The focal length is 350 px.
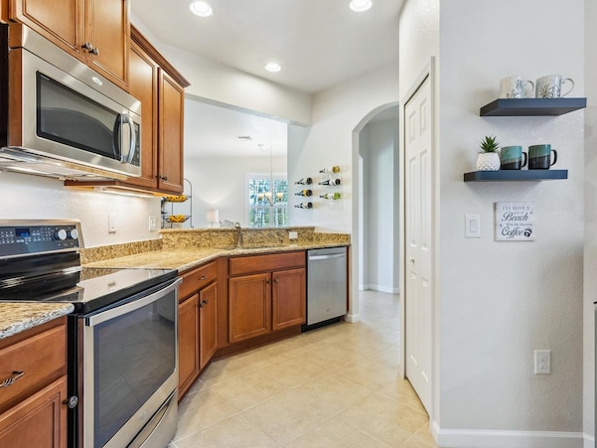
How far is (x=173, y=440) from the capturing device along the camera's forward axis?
1.84 m

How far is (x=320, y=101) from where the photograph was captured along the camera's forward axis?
4.25 metres

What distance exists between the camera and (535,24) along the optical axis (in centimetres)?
173

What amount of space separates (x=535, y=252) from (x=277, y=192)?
7027 mm

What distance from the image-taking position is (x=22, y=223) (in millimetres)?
1621

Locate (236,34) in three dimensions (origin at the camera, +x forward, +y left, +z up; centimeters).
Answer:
(291, 51, 158)

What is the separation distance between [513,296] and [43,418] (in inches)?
78.2

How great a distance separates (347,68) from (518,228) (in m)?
2.53

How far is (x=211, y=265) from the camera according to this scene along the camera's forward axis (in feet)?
8.77

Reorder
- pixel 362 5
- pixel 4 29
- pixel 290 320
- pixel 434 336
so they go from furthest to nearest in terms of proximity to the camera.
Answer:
1. pixel 290 320
2. pixel 362 5
3. pixel 434 336
4. pixel 4 29

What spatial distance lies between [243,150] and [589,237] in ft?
22.2

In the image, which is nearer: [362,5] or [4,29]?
[4,29]

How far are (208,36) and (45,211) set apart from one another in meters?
1.93

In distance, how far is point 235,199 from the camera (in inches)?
337

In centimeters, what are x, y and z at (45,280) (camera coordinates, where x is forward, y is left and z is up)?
(161, 115, -26)

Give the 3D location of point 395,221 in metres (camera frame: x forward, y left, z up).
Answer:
(5.30, -1.47, 0.05)

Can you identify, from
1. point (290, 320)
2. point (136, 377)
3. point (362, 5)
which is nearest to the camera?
point (136, 377)

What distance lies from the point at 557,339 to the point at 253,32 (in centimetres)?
295

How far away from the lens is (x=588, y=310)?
174 centimetres

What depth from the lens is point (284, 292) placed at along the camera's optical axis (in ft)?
10.9

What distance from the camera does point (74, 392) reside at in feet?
3.85

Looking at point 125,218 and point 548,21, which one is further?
point 125,218

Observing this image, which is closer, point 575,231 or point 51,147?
point 51,147
